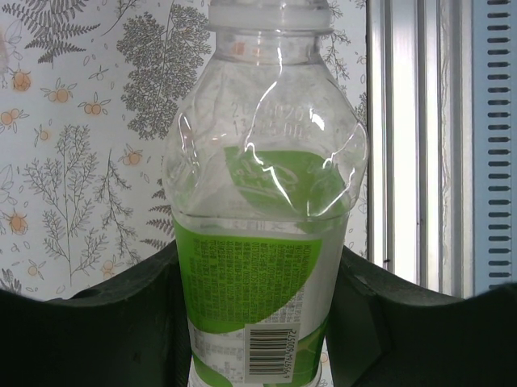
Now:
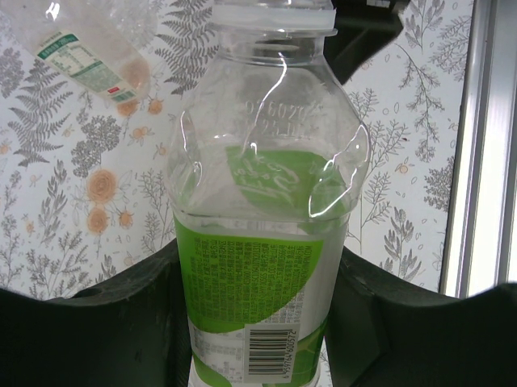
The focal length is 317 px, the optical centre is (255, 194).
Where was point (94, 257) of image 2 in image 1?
out of view
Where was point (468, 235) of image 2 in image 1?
[387, 172]
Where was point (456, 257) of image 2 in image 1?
[380, 197]
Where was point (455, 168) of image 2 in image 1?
[368, 104]
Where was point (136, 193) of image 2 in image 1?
[23, 191]
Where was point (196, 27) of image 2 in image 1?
out of view
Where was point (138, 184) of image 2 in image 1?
[23, 179]
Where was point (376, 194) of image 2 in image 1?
hidden
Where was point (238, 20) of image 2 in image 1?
moved
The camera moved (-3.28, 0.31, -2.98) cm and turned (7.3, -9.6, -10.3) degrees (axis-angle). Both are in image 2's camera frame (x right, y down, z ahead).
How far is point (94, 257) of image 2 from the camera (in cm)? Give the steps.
In image 1: out of view, so can't triangulate
Depth ≈ 37.0 cm
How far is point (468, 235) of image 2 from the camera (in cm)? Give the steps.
In image 1: (387, 172)
Lens distortion: small
With the camera's turn undone = (387, 172) rotated by (-7.3, 9.6, 10.3) degrees = (453, 244)
Parallax in x = 453 - 468 = -15 px
Pixels from centre = 453 - 255 = 198 px
Depth = (focal length × move right - pixels from centre × move ahead) / parallax = (317 × (-3.28) - 198 × (-2.98)) / (-15) = (-1039.76 - (-590.04)) / (-15) = -449.72 / (-15) = 30.0 cm
